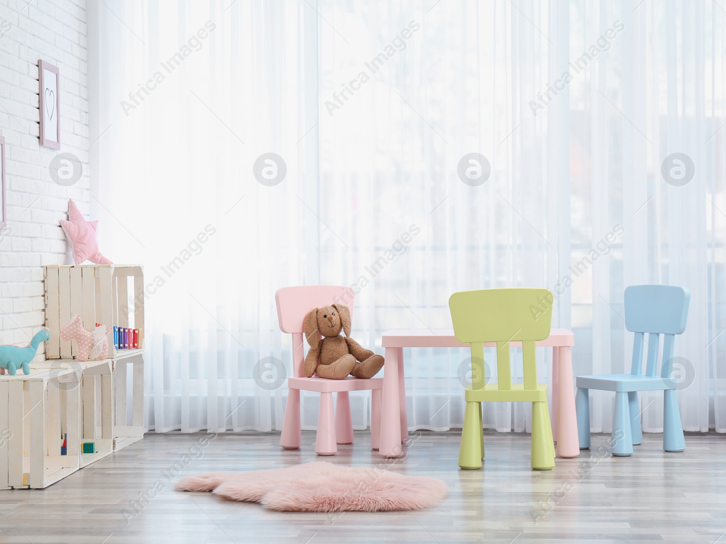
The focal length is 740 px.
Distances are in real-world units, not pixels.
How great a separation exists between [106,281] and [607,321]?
94.4 inches

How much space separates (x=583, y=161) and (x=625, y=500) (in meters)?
1.81

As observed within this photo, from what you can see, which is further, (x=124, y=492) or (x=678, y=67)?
(x=678, y=67)

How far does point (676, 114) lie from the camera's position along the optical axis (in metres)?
3.58

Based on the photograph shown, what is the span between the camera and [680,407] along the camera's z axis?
3.58 meters

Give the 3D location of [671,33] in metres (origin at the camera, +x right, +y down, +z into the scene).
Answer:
(1.50, -1.16, 3.57)

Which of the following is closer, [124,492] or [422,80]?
[124,492]

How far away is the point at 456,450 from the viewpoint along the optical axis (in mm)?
3218

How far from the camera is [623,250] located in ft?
11.9

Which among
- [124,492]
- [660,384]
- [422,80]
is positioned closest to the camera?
[124,492]

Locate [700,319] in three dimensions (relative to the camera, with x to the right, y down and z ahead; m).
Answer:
(1.64, 0.23, 3.56)

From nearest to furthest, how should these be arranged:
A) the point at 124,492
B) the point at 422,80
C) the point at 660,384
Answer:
the point at 124,492
the point at 660,384
the point at 422,80

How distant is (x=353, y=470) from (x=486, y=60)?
2.11 meters

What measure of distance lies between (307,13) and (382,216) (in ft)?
3.61

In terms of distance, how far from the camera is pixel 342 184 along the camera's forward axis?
3.74 metres

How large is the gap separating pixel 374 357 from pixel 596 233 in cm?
128

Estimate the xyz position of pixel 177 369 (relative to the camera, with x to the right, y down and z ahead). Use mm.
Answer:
(-952, 500, 3794)

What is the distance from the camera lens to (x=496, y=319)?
9.25ft

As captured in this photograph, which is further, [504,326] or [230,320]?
[230,320]

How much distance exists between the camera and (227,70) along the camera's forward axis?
12.4 ft

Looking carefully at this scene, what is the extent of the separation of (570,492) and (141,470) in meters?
1.65

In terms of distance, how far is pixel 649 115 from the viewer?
3.61 metres

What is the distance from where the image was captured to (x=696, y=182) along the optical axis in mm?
3581
